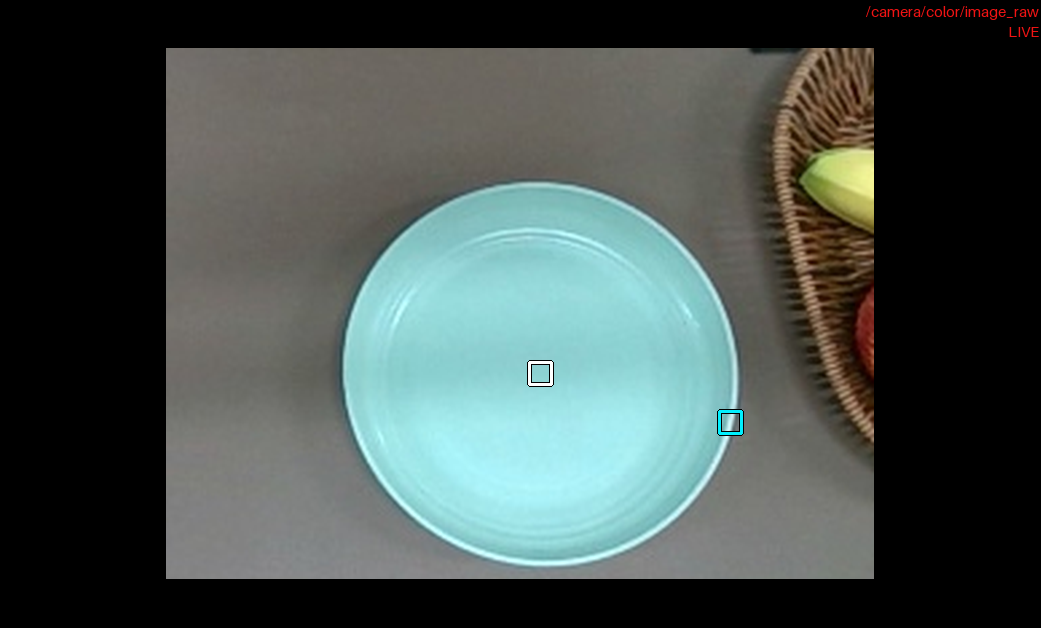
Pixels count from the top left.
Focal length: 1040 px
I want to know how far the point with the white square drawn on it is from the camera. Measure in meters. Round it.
About 0.55 meters.
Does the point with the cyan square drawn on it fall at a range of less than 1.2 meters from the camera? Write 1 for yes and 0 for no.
1
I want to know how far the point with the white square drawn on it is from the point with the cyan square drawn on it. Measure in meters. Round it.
About 0.10 meters.
